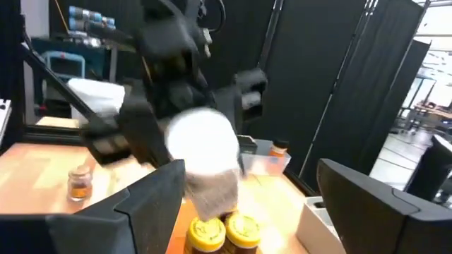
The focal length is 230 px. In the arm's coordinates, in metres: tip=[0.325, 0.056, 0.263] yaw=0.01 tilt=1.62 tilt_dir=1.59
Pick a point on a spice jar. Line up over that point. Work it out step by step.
Spice jar: at (80, 176)
Spot straight below the gripper: below the image
Offset right in the image ≈ -0.252 m
Offset up in the image ≈ 0.272 m
Image right, in the arm's axes = (cos(yaw), sin(yaw)) = (cos(0.01), sin(0.01)) = (1.000, 0.010)
Image up, in the arm's axes = (-sin(yaw), cos(yaw)) = (-0.010, 1.000)
Move = offset right · image right + offset up · image up = -0.252 · (1.000, 0.010) + 0.272 · (-0.010, 1.000) = (-0.255, 0.269) m
New position = tip + move = (0.325, 0.056) + (-0.255, 0.269) = (0.070, 0.325) m
Distance to move = √((-0.255)² + 0.269²) = 0.371 m
Lined up before the move (within 0.02 m)? 0.371 ≥ 0.02, so no
